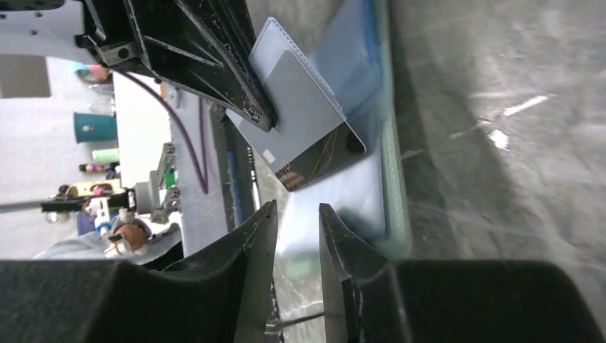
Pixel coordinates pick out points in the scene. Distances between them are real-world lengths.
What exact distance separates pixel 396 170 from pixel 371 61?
5.8cm

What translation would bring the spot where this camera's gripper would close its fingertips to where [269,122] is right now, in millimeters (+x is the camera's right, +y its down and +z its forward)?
(-15, -43, 10)

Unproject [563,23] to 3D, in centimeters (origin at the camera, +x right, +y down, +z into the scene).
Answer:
(8.7, -5.0, 10.4)

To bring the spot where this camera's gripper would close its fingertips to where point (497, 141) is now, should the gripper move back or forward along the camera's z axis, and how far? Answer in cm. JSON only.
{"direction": "back", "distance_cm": 2.4}

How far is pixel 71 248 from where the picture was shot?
1080 millimetres

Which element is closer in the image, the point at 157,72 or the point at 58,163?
the point at 157,72

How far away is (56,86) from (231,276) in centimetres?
321.1

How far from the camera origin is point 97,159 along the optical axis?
2.416 metres

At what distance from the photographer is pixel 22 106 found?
7.671 ft

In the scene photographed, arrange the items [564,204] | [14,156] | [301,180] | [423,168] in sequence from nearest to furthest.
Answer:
[564,204]
[423,168]
[301,180]
[14,156]

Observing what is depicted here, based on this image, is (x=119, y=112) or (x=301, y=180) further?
(x=119, y=112)

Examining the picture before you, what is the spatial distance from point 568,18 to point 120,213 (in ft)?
3.880

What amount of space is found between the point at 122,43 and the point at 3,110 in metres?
3.047

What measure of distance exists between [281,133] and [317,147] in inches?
0.97

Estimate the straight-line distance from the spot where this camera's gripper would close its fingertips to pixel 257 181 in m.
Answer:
0.202

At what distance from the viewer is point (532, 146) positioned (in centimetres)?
11.4

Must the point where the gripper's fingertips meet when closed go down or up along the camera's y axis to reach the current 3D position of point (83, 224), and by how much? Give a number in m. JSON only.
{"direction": "down", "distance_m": 0.382}

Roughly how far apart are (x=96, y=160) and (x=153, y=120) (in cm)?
53.1

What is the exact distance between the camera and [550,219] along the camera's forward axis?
0.111m

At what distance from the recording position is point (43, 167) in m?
2.322

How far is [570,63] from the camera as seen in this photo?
0.103 m

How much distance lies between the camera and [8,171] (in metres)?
2.226

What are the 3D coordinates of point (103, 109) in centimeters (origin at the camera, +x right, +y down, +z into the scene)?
(-172.9, -50.8, 258.8)

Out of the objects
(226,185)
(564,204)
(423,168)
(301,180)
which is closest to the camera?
(564,204)

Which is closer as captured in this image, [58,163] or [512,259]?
[512,259]

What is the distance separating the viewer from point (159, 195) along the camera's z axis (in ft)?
3.306

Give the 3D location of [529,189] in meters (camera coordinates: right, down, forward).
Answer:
(0.083, 0.007, 0.116)
